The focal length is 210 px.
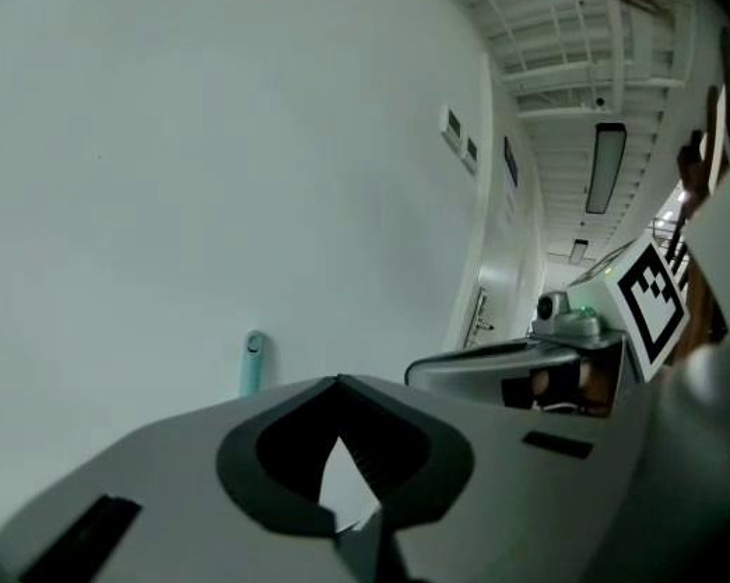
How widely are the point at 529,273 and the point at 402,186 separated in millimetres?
2137

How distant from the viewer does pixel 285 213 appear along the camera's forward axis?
0.230m

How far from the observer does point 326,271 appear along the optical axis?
0.291 meters

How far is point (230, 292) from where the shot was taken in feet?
0.675

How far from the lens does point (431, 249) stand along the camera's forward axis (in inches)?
18.83

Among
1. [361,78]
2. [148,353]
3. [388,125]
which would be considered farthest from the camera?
[388,125]

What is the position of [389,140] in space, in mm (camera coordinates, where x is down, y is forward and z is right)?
(-265, 320, 50)

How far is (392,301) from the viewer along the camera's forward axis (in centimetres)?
41.3

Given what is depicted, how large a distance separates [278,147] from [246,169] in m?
0.050

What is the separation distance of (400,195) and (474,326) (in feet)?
2.180

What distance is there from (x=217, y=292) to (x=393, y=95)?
1.461ft

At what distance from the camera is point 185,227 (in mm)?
159

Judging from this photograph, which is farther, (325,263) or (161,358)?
(325,263)

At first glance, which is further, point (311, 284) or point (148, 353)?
point (311, 284)

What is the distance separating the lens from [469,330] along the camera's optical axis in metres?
0.815

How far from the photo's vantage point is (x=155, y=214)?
0.135 metres

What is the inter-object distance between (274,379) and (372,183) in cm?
33.2

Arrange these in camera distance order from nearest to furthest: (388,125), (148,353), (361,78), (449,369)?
(449,369) < (148,353) < (361,78) < (388,125)

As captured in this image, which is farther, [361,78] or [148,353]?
[361,78]

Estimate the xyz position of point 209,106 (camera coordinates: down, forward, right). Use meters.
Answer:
(-0.193, 0.135, -0.159)

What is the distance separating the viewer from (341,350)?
34.6 centimetres

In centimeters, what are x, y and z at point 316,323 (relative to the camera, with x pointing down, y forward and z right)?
(4.7, 29.9, -6.9)

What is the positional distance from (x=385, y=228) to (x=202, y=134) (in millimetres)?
297
